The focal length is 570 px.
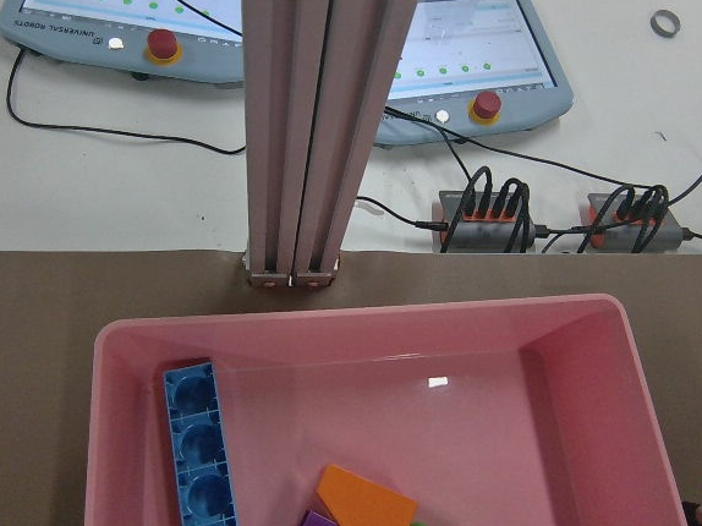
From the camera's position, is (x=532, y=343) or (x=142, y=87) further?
(x=142, y=87)

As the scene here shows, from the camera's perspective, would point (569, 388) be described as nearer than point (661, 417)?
Yes

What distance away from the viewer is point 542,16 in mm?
767

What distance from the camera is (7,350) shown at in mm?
397

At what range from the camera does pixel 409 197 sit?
24.45 inches

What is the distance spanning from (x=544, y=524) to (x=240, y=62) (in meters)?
0.53

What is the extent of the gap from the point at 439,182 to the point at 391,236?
0.09 metres

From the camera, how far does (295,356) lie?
0.40m

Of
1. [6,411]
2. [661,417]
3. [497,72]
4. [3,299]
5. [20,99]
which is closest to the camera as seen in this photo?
[6,411]

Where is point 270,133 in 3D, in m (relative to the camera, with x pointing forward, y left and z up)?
(0.269, 0.038, 0.061)

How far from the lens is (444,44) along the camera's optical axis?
2.233ft

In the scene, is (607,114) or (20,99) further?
(607,114)

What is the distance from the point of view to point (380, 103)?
0.25 metres

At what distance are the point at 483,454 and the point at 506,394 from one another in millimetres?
50

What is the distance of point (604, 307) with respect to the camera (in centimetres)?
37.6

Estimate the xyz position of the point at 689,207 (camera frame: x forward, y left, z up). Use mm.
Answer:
(677, -409, 67)

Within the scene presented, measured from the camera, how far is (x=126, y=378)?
35.3 cm

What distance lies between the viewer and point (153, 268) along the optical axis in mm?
435

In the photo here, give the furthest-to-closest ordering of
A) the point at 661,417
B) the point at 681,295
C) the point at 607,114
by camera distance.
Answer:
the point at 607,114, the point at 681,295, the point at 661,417

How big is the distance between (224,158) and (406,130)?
0.20 meters

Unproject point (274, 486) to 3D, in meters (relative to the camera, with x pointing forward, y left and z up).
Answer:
(0.389, 0.052, -0.152)

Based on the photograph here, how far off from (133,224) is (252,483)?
0.972ft

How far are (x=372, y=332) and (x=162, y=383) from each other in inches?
6.09
